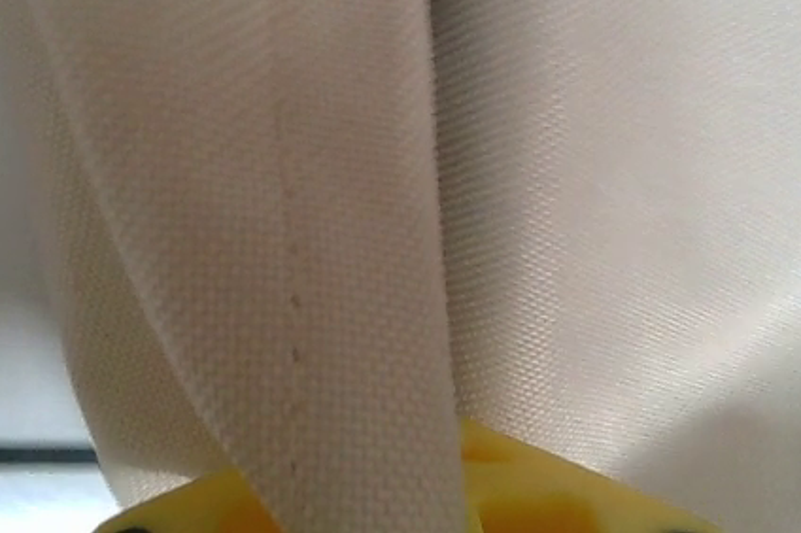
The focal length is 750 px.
the cream fabric located at x=705, y=17 horizontal side vs hand - Right
remaining end effector advance to the cream fabric located at x=705, y=17 - 5.9 cm
